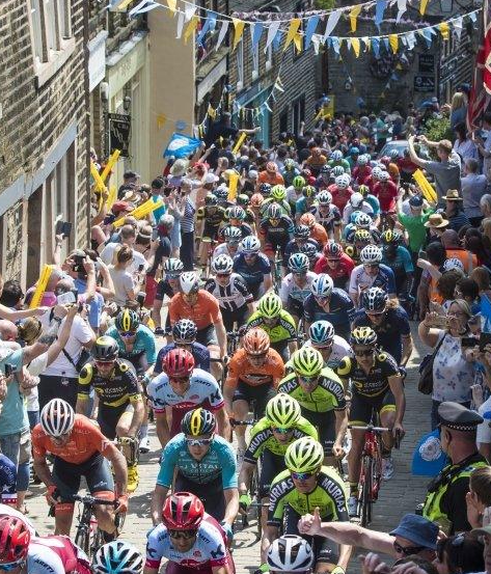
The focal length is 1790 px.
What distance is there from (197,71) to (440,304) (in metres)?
25.3

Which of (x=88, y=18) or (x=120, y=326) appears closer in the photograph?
(x=120, y=326)

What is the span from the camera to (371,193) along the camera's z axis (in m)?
27.7

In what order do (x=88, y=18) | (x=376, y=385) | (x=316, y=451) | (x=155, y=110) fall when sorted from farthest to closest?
1. (x=155, y=110)
2. (x=88, y=18)
3. (x=376, y=385)
4. (x=316, y=451)

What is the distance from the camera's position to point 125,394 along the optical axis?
14877 millimetres

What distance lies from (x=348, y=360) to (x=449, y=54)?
146 ft

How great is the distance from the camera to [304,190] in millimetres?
28340

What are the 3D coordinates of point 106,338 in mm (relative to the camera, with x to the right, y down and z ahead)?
(-1133, 423, 14591)

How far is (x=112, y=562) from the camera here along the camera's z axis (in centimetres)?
930

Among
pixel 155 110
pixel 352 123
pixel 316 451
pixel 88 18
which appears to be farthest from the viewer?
pixel 352 123

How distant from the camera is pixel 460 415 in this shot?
445 inches

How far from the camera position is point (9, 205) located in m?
20.4

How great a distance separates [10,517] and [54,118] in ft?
47.3

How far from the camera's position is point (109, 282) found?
1913 cm

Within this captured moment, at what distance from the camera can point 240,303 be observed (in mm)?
18978

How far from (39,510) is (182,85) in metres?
25.5

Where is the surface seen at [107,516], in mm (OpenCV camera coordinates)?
(-985, 1635, 12799)

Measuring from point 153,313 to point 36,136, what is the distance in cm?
335

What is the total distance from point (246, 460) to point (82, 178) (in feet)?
45.5

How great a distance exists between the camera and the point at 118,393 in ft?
48.7

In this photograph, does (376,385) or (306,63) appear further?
(306,63)

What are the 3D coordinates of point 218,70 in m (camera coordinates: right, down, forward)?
(-0.67, -5.36, 44.10)

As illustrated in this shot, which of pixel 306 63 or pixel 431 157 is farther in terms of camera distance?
pixel 306 63
